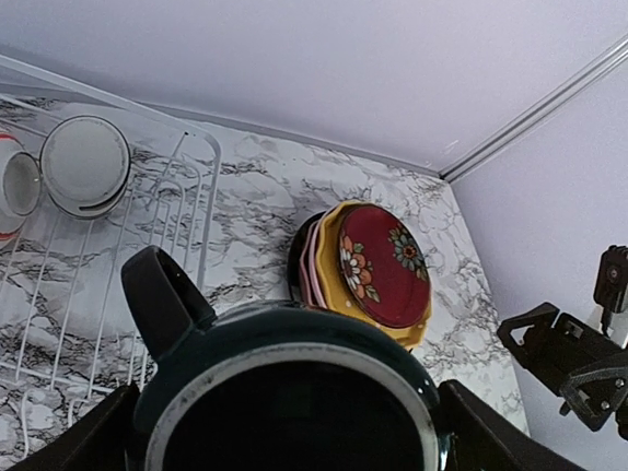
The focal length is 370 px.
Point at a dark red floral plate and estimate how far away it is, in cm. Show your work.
Pixel: (381, 260)
Edge pixels: (355, 207), (410, 325)
Size in the image = √((410 - 355)² + (325 - 207)²) = 130 px
Real size ≈ 15.8 cm
Depth = focal length × real size / size in the image = 370 × 15.8 / 130 = 45.0 cm
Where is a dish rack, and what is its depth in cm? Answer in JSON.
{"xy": [33, 339], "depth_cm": 25.0}
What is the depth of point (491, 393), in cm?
55.8
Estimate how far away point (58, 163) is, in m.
0.221
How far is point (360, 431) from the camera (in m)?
0.074
